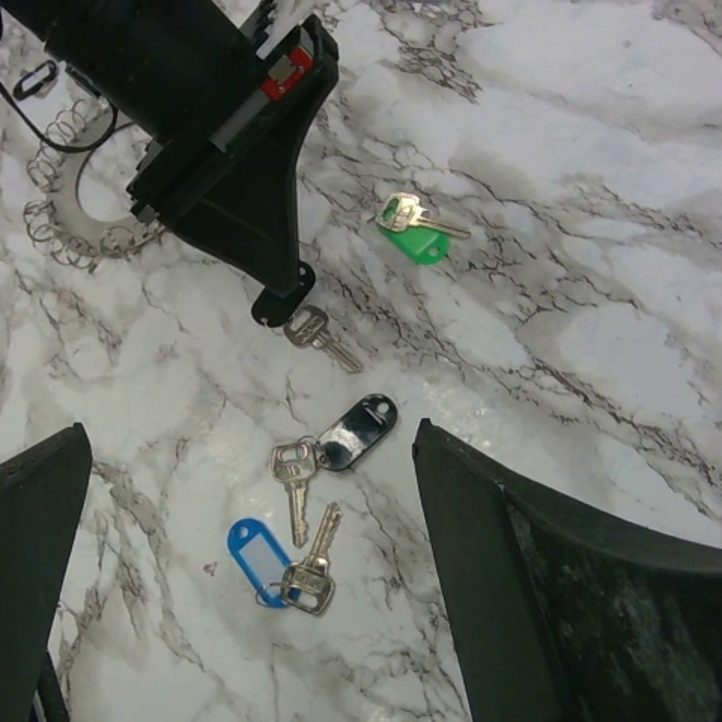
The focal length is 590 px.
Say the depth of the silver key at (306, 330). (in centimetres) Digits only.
33.3

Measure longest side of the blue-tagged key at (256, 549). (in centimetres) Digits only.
4.1

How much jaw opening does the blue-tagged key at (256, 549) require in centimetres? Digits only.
2.3

